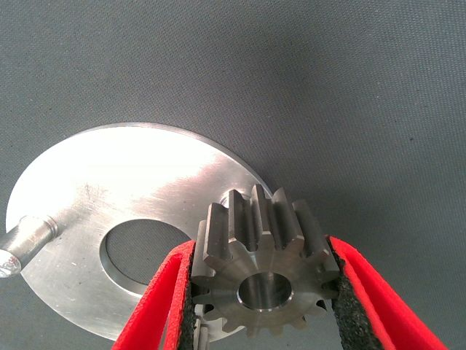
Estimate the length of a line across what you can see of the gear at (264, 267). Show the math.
Actual size ≈ 4.5 cm
Edge pixels: (259, 185), (269, 329)
Size in the image = sqrt((269 - 259)^2 + (329 - 185)^2) = 144 px
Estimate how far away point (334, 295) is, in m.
0.080
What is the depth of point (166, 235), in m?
0.140
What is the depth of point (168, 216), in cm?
12.8
